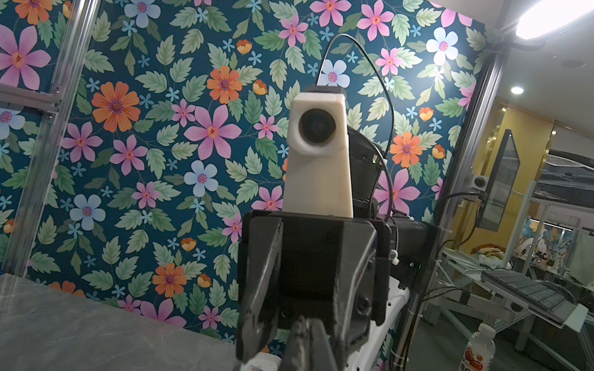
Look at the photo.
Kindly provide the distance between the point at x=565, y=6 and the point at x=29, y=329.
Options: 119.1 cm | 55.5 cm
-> 119.1 cm
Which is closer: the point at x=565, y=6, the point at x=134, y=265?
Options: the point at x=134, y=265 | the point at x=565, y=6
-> the point at x=565, y=6
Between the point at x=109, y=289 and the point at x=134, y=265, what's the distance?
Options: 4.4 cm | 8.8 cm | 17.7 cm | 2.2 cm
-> 8.8 cm
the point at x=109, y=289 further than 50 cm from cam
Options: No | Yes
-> Yes
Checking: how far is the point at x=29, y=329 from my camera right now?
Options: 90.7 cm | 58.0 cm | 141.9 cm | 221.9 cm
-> 58.0 cm
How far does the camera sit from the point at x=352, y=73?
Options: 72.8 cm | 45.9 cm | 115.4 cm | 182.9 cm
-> 72.8 cm
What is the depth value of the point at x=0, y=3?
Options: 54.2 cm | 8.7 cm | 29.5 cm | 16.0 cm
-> 54.2 cm
